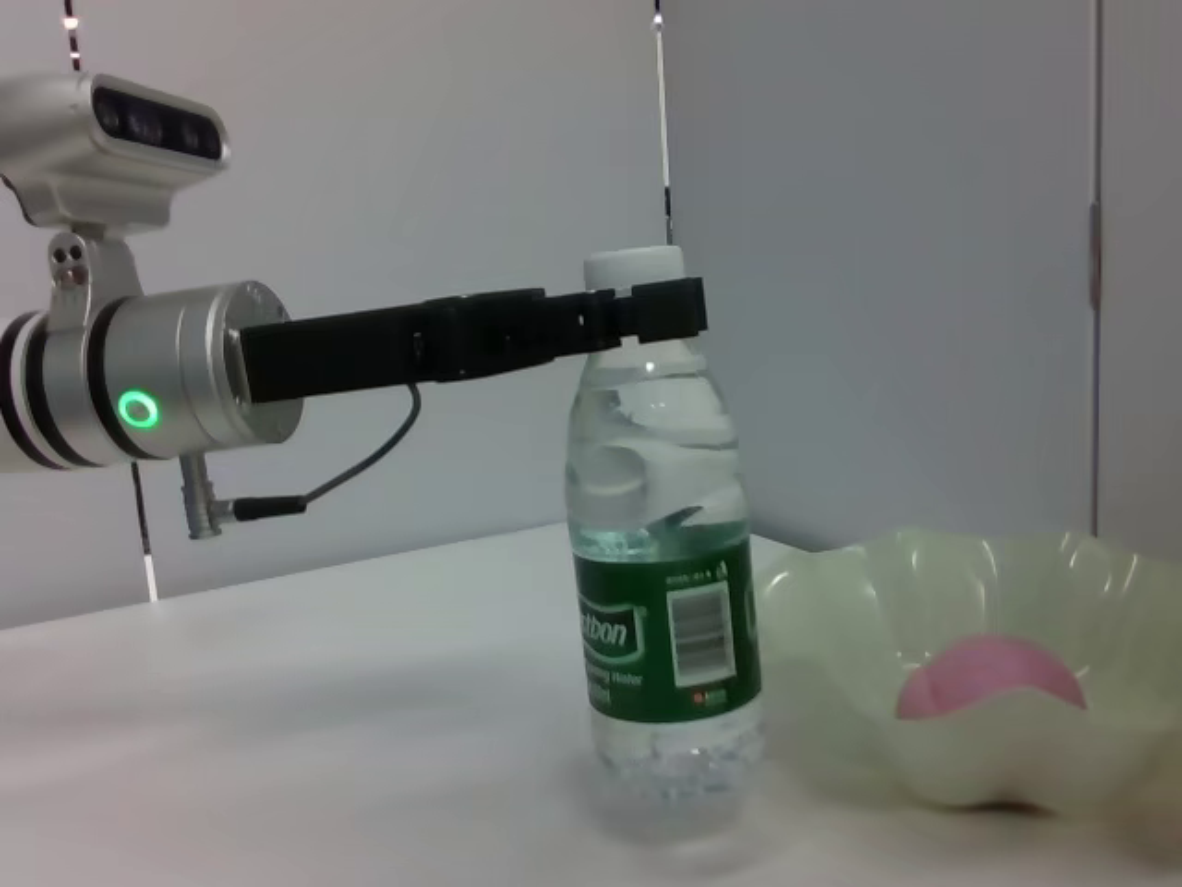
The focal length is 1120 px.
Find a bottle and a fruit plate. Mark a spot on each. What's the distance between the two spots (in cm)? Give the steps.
Bottle: pixel (654, 485), depth ~ 37.7 cm
Fruit plate: pixel (1037, 599), depth ~ 51.7 cm
Offset in the image plane ~ 19.0 cm
Depth offset = 51.7 - 37.7 = 14.0 cm
Total distance = sqrt(offset in the image plane**2 + depth offset**2) = sqrt(19.0**2 + 14.0**2) = 23.6 cm
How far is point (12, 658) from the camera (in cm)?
63.9
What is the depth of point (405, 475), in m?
0.809
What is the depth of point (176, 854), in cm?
40.9
